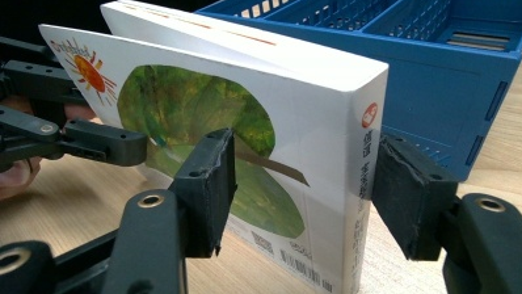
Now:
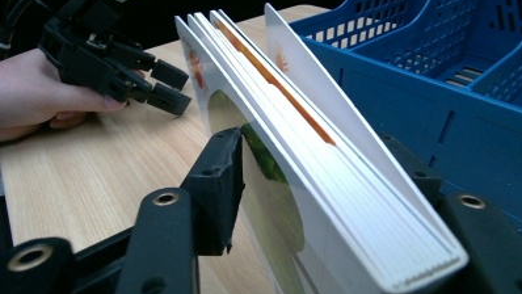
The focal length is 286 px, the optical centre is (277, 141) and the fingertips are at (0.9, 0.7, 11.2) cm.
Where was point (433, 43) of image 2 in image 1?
[351, 5]
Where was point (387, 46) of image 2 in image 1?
[303, 12]
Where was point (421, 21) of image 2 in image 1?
out of view
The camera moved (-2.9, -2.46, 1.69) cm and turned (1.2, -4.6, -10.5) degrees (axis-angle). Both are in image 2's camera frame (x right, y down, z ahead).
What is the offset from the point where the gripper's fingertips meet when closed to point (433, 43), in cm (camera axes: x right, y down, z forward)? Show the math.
In image 1: (351, 5)
Lens distortion: small
With the camera's turn undone = (351, 5) rotated by (-1.2, 4.6, 10.5) degrees = (399, 27)
Parallax in x = 399 - 433 = -34 px
Pixels from centre = 399 - 277 = 122 px
Depth = (focal length × move right - pixels from centre × move ahead) / parallax = (286 × (-2.9) - 122 × 1.69) / (-34) = (-829.4 - 206.18) / (-34) = -1035.58 / (-34) = 30.5 cm
Right of the camera = (x - centre x) × depth / focal length = (433 - 277) × 30.5 / 286 = 16.6 cm
Down from the camera = (y - centre y) × depth / focal length = (43 - 141) × 30.5 / 286 = -10.5 cm
From the fingertips = (right, down, depth) - fingertips = (16.6, -10.5, 30.5) - (0.9, 0.7, 11.2) = (15.7, -11.2, 19.3) cm
Is that point where the fingertips would close? no
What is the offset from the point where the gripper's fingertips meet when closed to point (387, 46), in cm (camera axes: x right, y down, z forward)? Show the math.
In image 1: (303, 12)
Lens distortion: small
With the camera's turn undone = (303, 12) rotated by (-1.2, 4.6, 10.5) degrees = (349, 26)
Parallax in x = 349 - 387 = -38 px
Pixels from centre = 349 - 277 = 72 px
Depth = (focal length × move right - pixels from centre × move ahead) / parallax = (286 × (-2.9) - 72 × 1.69) / (-38) = (-829.4 - 121.68) / (-38) = -951.08 / (-38) = 25.0 cm
Right of the camera = (x - centre x) × depth / focal length = (387 - 277) × 25.0 / 286 = 9.6 cm
Down from the camera = (y - centre y) × depth / focal length = (46 - 141) × 25.0 / 286 = -8.3 cm
From the fingertips = (right, down, depth) - fingertips = (9.6, -8.3, 25.0) - (0.9, 0.7, 11.2) = (8.7, -9.0, 13.8) cm
Is that point where the fingertips would close? no
